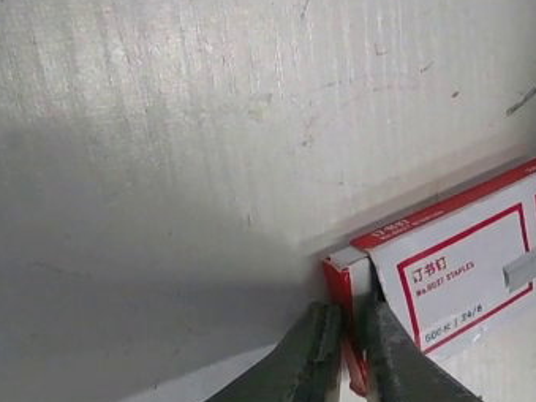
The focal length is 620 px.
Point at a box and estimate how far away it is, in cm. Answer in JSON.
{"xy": [470, 260], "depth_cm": 15.9}
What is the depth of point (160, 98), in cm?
11.7
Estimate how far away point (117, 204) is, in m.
0.12
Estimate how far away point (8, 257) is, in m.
0.11
